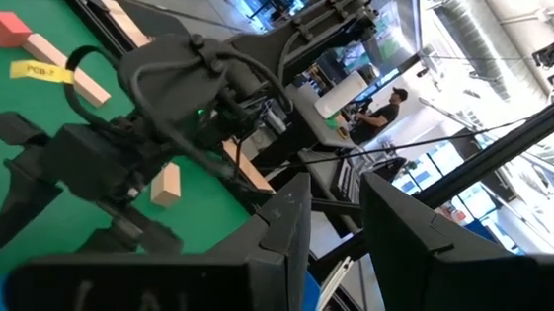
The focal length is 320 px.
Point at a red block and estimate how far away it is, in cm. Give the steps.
Pixel: (8, 31)
Endpoints: (8, 12), (8, 46)
Apparent span = 46 - 12 = 34 px
Physical span ≈ 4.2 cm
Depth = focal length * physical span / apparent span = 320 * 4.2 / 34 = 39.5 cm
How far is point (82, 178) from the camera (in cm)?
21.8
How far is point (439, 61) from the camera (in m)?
4.282
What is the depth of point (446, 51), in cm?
421.4
